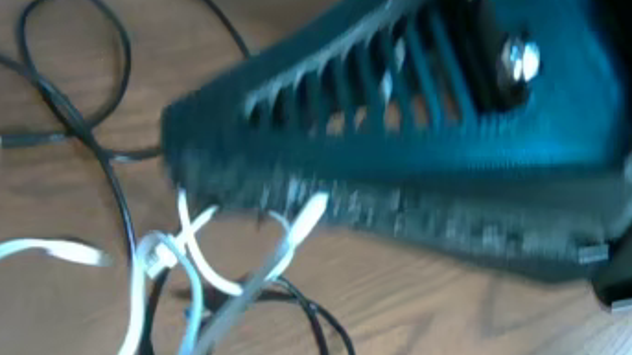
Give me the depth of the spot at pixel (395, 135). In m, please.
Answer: around 0.096 meters
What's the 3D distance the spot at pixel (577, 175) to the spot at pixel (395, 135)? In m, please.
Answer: around 0.028 meters
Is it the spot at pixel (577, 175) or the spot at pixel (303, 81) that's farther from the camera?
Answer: the spot at pixel (303, 81)
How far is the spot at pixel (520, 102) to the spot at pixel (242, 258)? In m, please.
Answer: around 0.338 meters
